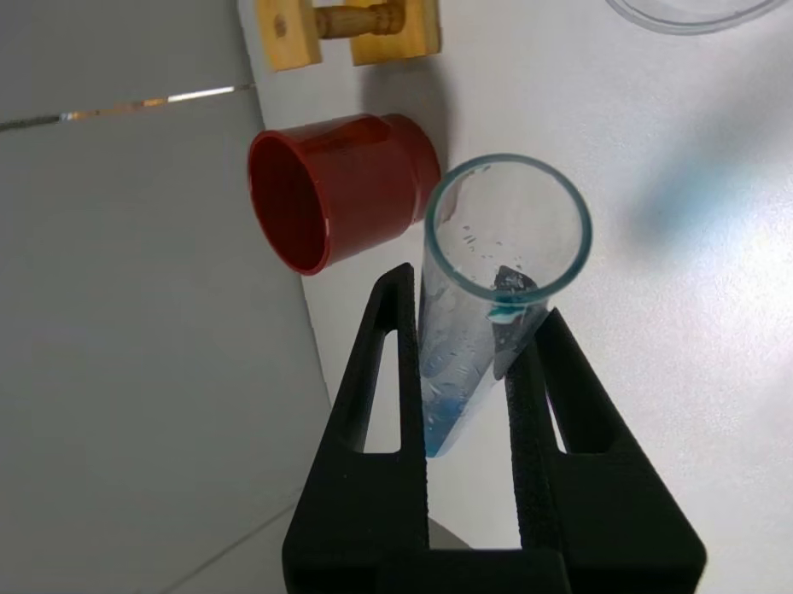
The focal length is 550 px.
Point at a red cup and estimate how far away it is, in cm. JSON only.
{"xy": [343, 173], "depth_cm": 28.5}
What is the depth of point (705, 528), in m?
0.292
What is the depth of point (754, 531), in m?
0.270
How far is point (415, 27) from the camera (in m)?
0.288
